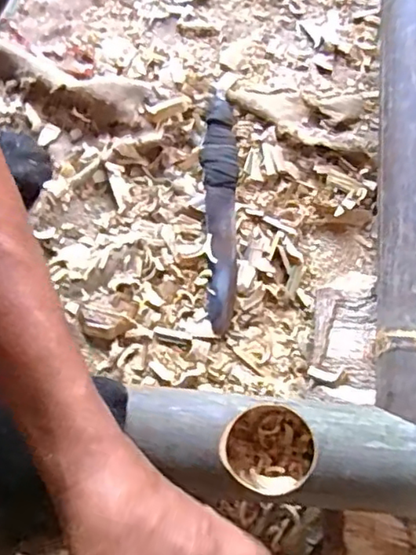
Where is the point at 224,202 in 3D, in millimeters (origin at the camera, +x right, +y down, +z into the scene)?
(18, -83, 635)

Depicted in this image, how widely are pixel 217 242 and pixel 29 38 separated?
33.8cm

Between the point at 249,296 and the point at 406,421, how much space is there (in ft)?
0.671

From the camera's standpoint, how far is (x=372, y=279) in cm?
58.0

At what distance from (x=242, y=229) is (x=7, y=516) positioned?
1.155 feet

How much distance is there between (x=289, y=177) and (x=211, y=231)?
0.109 metres

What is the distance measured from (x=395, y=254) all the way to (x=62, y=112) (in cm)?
39.2

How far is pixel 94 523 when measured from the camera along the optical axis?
0.904ft

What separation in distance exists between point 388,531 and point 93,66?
564 millimetres

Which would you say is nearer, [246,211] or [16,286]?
[16,286]

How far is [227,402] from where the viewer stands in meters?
0.509

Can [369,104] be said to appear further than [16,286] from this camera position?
Yes

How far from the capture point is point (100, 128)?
2.156 feet

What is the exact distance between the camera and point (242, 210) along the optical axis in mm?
650

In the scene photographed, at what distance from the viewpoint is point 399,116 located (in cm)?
56.1

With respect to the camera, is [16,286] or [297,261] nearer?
[16,286]

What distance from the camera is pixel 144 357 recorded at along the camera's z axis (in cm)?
60.5

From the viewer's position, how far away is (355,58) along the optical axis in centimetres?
70.1

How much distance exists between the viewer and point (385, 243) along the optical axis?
1.784 ft

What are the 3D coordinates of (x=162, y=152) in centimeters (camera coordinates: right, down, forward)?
(-5.1, -14.1, 64.8)

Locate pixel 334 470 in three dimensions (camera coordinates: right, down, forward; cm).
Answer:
(9.8, 14.6, 47.8)
